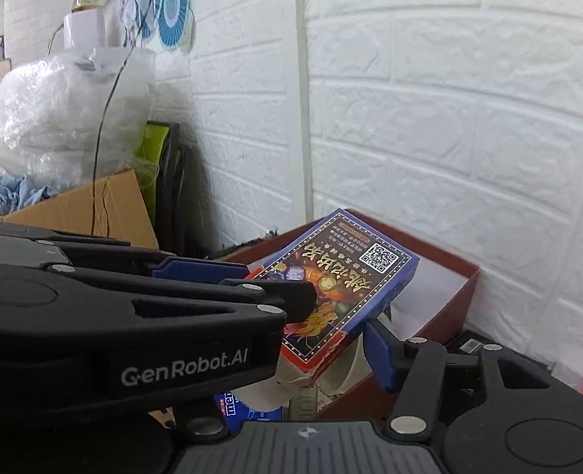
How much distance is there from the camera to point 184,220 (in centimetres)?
71.1

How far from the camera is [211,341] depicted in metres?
0.076

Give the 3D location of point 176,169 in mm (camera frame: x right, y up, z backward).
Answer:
(-237, 140, -678)

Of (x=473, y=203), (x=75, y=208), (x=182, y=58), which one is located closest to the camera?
(x=473, y=203)

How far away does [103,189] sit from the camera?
22.84 inches

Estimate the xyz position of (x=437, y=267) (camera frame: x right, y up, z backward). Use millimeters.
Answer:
(148, -31, -330)

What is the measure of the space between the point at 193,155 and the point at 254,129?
28.7 cm

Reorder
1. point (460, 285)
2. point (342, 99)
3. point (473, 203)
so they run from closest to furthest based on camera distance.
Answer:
point (473, 203) → point (460, 285) → point (342, 99)

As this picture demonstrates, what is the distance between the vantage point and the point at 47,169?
0.538 metres

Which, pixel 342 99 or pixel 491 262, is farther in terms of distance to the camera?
pixel 342 99

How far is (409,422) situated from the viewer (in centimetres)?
5.6

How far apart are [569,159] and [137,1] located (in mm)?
1128

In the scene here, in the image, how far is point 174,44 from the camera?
2.220 feet

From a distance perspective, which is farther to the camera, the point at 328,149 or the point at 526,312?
the point at 328,149

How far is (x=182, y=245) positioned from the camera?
726mm

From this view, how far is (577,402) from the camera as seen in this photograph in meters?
0.050

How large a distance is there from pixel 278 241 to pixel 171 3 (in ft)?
2.150

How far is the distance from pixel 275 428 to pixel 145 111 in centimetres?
77.6

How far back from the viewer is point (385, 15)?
10.96 inches

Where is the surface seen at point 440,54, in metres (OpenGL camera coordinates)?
(0.129, 0.161, -0.254)

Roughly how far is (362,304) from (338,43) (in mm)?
312

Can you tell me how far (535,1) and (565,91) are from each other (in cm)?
7.5

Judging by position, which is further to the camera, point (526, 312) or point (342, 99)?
point (342, 99)
